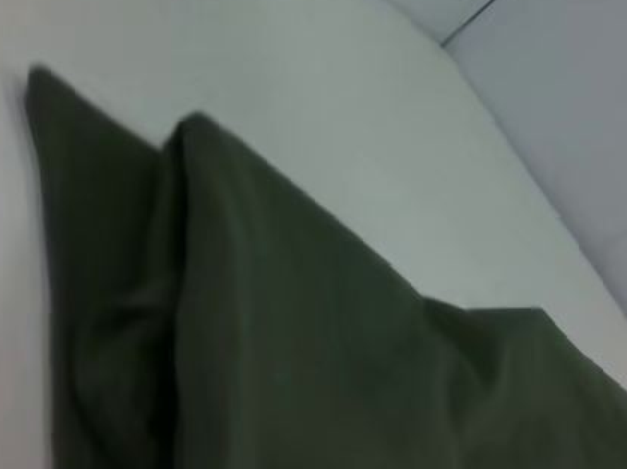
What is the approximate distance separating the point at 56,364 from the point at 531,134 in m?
0.99

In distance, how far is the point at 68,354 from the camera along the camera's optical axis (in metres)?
0.27

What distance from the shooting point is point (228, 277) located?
0.29 m

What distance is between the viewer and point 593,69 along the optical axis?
1.15 m

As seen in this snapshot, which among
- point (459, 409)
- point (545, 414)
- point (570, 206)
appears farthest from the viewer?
point (570, 206)

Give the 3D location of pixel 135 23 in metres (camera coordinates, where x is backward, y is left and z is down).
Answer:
(-0.486, 0.096, -0.115)

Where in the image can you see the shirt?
(312, 390)

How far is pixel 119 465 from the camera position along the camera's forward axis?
245 mm

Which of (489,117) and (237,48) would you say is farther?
(489,117)

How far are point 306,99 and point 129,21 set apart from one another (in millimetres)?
181

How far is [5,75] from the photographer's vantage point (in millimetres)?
347

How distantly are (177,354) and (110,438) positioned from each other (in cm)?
3.0

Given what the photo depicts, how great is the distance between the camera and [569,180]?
112.5 cm

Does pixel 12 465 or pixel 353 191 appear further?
pixel 353 191

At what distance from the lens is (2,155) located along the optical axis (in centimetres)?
31.1

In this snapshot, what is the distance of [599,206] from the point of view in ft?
3.57

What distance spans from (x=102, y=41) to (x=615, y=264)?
0.77m

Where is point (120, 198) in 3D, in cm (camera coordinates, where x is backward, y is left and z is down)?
(-34.1, 7.3, -1.4)
